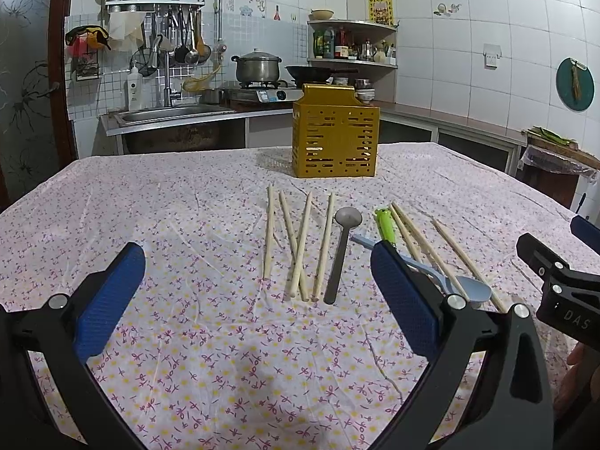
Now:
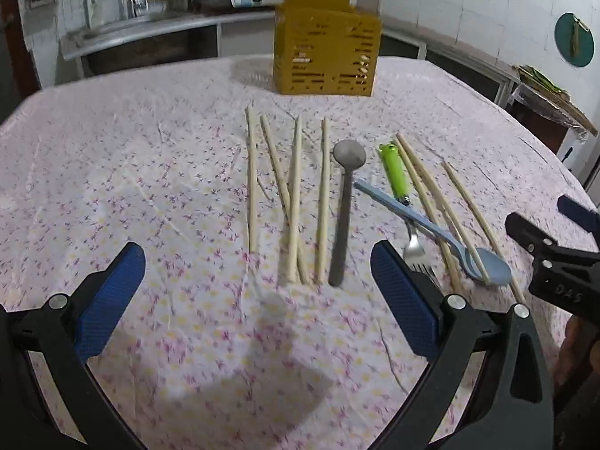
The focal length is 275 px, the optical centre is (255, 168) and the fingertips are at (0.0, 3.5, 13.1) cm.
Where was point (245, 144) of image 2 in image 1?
[266, 211]
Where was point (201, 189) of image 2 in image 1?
[228, 239]
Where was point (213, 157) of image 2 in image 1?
[239, 219]
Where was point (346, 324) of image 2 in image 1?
[336, 328]
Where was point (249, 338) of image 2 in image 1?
[257, 332]
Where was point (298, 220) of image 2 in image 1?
[302, 260]
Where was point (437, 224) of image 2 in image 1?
[420, 262]
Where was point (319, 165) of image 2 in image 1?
[323, 225]
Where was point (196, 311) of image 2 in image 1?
[218, 313]
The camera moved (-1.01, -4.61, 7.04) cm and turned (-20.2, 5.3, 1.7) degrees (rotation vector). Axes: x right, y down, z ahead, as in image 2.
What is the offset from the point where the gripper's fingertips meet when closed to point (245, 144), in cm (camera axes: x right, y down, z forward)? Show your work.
Same point in image 1: (266, 211)
Lens distortion: small
With the camera's turn undone = (266, 211) rotated by (20.2, -5.3, -1.7) degrees = (240, 113)
Parallax in y = 113 − 144 = -31 px
Pixels from centre = 113 − 168 = -55 px
Depth = (focal length × move down − pixels from centre × move ahead) / parallax = (275 × (-4.61) − (-55) × 7.04) / (-31) = (-1267.75 − (-387.2)) / (-31) = -880.55 / (-31) = 28.4 cm
Right of the camera = (x − centre x) × depth / focal length = (245 − 255) × 28.4 / 275 = -1.0 cm
Down from the camera = (y − centre y) × depth / focal length = (144 − 168) × 28.4 / 275 = -2.5 cm
From the fingertips = (right, down, depth) − fingertips = (-1.0, -2.5, 28.4) − (0.0, 3.5, 13.1) = (-1.0, -6.0, 15.3) cm
Would the fingertips close on that exact spot? no
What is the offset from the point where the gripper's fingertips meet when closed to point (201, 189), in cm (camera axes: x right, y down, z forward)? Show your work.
Same point in image 1: (228, 239)
Lens distortion: small
With the camera's turn undone = (228, 239) rotated by (20.2, -5.3, -1.7) degrees = (204, 142)
Parallax in y = 142 − 189 = -47 px
Pixels from centre = 142 − 168 = -26 px
Depth = (focal length × move down − pixels from centre × move ahead) / parallax = (275 × (-4.61) − (-26) × 7.04) / (-47) = (-1267.75 − (-183.04)) / (-47) = -1084.71 / (-47) = 23.1 cm
Right of the camera = (x − centre x) × depth / focal length = (201 − 255) × 23.1 / 275 = -4.5 cm
Down from the camera = (y − centre y) × depth / focal length = (189 − 168) × 23.1 / 275 = 1.8 cm
From the fingertips = (right, down, depth) − fingertips = (-4.5, 1.8, 23.1) − (0.0, 3.5, 13.1) = (-4.5, -1.7, 10.0) cm
Would the fingertips close on that exact spot? no
